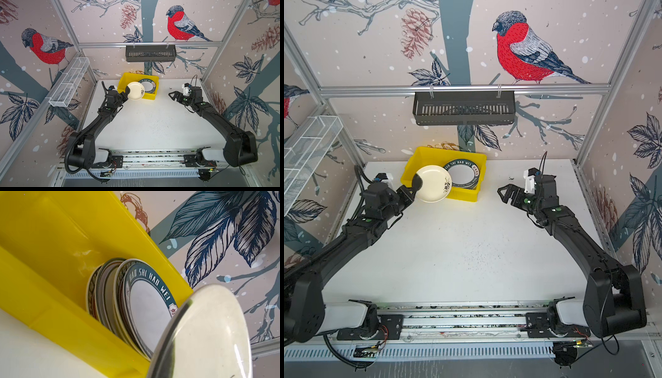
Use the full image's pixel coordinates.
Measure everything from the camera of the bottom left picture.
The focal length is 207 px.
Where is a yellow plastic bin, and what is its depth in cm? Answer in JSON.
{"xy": [8, 260], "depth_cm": 18.2}
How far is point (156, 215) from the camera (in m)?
0.43
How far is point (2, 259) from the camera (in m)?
0.18
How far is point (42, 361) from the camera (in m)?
0.27
